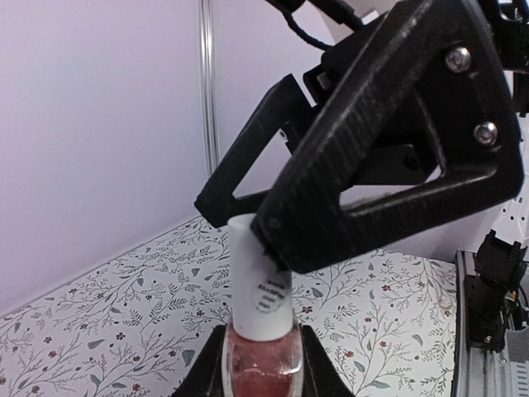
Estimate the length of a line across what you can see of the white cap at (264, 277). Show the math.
Physical size ≈ 1.5 cm
Endpoints: (231, 279), (291, 276)
Size in pixels = √((291 - 231)² + (279 - 276)²) = 60 px
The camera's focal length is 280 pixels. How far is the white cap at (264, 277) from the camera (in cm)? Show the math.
Distance from the camera = focal length × physical size / size in pixels = 280 × 1.5 / 60 = 7.0 cm
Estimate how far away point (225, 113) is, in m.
0.814
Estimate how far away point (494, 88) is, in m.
0.053
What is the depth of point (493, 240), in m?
0.323
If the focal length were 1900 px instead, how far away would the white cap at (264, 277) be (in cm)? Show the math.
Distance from the camera = focal length × physical size / size in pixels = 1900 × 1.5 / 60 = 47.5 cm
